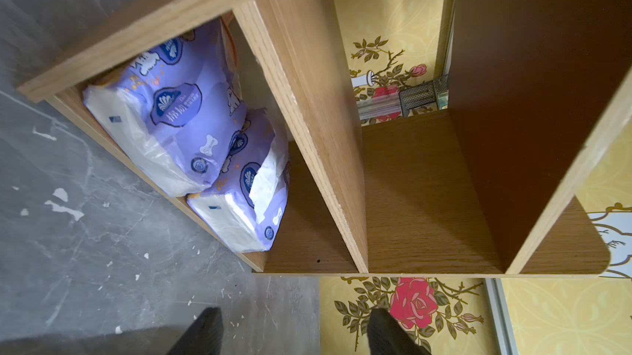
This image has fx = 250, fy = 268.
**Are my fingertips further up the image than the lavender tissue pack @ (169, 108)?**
No.

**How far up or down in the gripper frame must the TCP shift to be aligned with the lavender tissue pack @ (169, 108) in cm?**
Looking through the wrist camera, the vertical separation between the gripper's forward line and the lavender tissue pack @ (169, 108) is 4.9 cm up.

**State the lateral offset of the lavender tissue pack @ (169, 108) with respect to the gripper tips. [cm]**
The lateral move that lines the hand up with the lavender tissue pack @ (169, 108) is 9.3 cm to the left.

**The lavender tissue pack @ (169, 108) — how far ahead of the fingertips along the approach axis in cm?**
Only counting the approach direction, the lavender tissue pack @ (169, 108) is forward of the fingertip plane by 13.1 cm.

